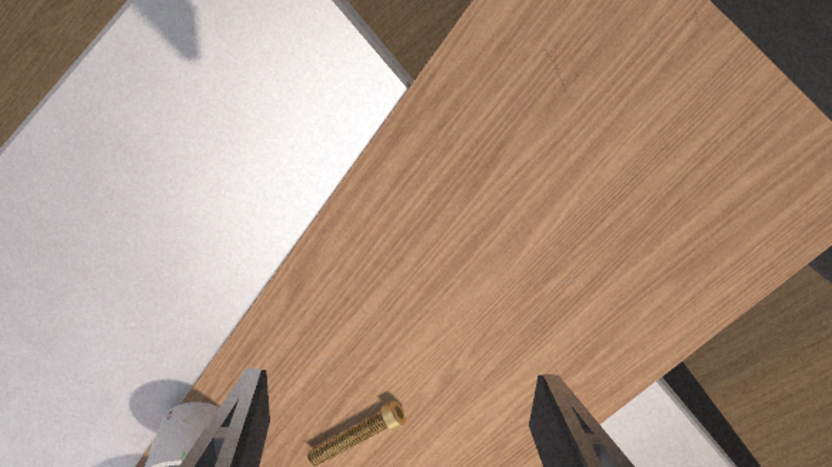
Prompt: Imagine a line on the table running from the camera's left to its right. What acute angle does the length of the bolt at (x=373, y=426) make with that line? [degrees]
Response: about 34°

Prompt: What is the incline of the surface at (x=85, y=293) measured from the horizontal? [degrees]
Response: about 0°

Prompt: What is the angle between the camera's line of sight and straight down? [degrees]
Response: about 32°

